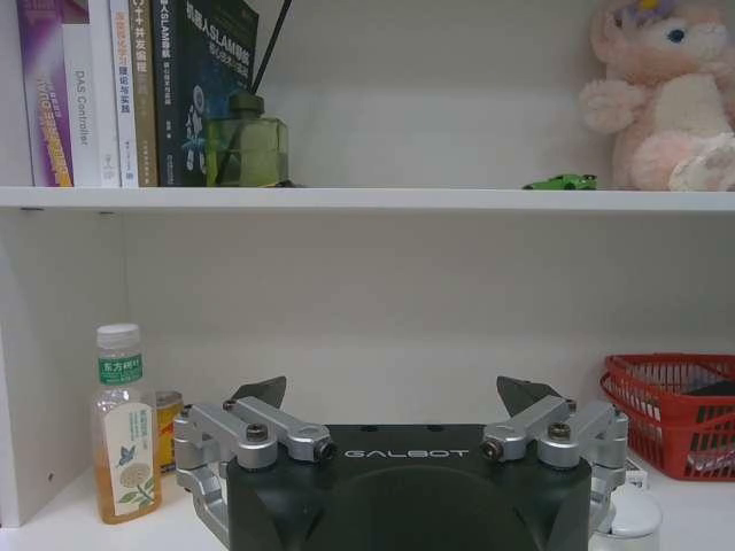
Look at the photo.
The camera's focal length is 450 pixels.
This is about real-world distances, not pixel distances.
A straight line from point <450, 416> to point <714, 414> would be 34 centimetres long.
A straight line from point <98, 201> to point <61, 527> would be 34 centimetres long.
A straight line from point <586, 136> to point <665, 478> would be 47 centimetres long.
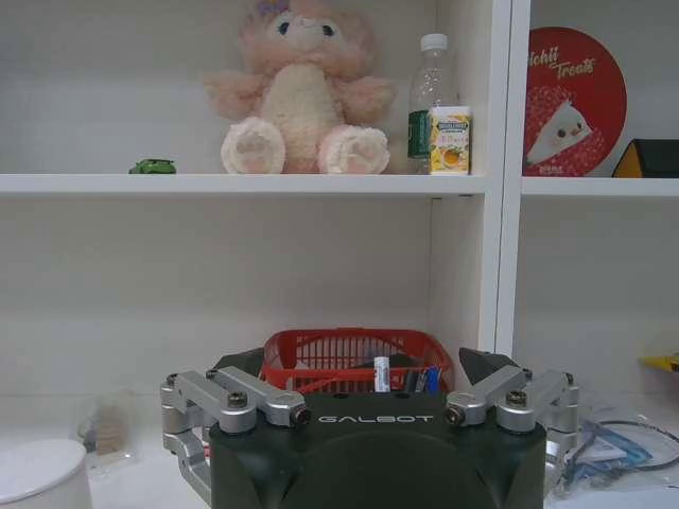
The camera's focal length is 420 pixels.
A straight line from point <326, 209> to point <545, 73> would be 37 centimetres long.
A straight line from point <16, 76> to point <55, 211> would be 21 centimetres long.
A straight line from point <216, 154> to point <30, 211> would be 31 centimetres long.
